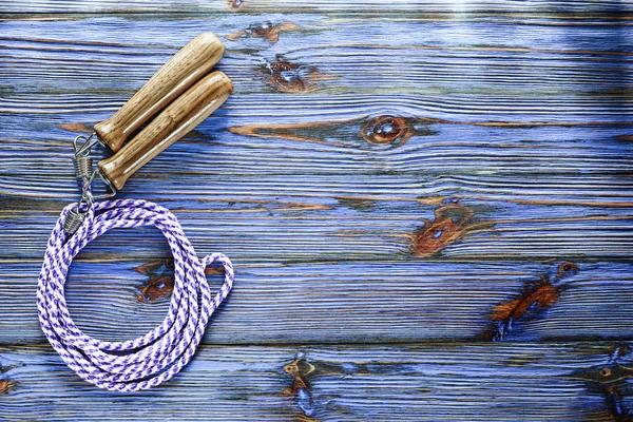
**Work out how far the wooden handle at (x=168, y=127) is from the camera's viewpoint.
a. 460 mm b. 1078 mm c. 704 mm**
c

**The coiled rope at (x=151, y=345) to the pair of wooden handles at (x=168, y=107), how far?
a. 415 mm b. 90 mm c. 193 mm d. 892 mm**
c

**Now find how far the point at (x=49, y=189) is from the wooden handle at (x=168, y=127).
a. 117 mm b. 60 mm c. 229 mm d. 446 mm**
a

**Report the point-to-point distance between the point at (x=203, y=287) and the point at (x=119, y=292).
a. 128 mm b. 228 mm c. 409 mm d. 71 mm**
d

**camera to the coiled rope at (x=151, y=345) distance pls
a. 736 mm b. 1371 mm**
a

**How much distance separates the camera from the pair of wooden handles at (x=168, y=107)?
a. 1219 mm b. 713 mm**
b

**How far away from the viewer does the point at (x=563, y=356) sit?
a. 440 mm b. 754 mm c. 1292 mm d. 2214 mm**
b

